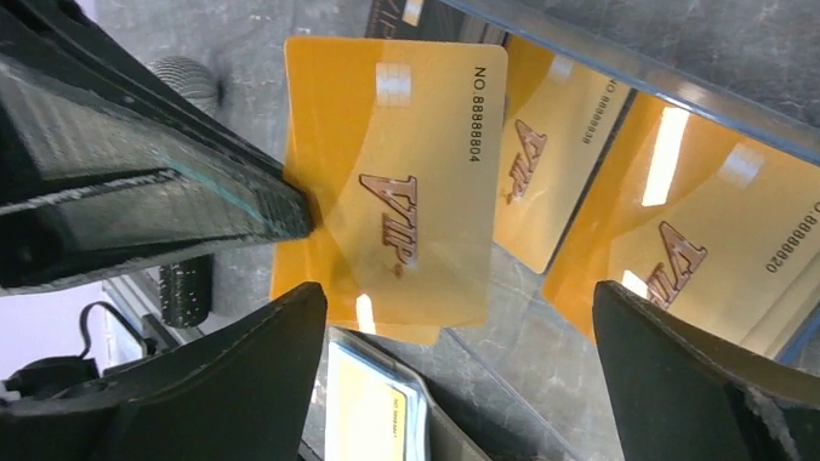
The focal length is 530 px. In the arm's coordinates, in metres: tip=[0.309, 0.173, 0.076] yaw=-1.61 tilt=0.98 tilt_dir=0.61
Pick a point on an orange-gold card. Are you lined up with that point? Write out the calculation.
Orange-gold card: pixel (400, 194)
Spot straight below the gripper: (464, 289)
Error right in the image ≈ -0.009 m
Error up in the image ≈ 0.029 m
Image right, in the arm's axes = (cos(yaw), sin(yaw)) = (cos(-1.61), sin(-1.61)) = (-0.039, -0.999)
Image up, in the arm's axes = (-sin(yaw), cos(yaw)) = (0.999, -0.039)
Move = error right × image right + error up × image up = -0.009 × (-0.039, -0.999) + 0.029 × (0.999, -0.039) = (0.029, 0.008) m
Goal = tip + move = (0.309, 0.173) + (0.029, 0.008) = (0.338, 0.181) m
Distance to move = √(0.029² + 0.008²) = 0.030 m
Lined up (within 0.02 m)? 0.030 ≥ 0.02, so no
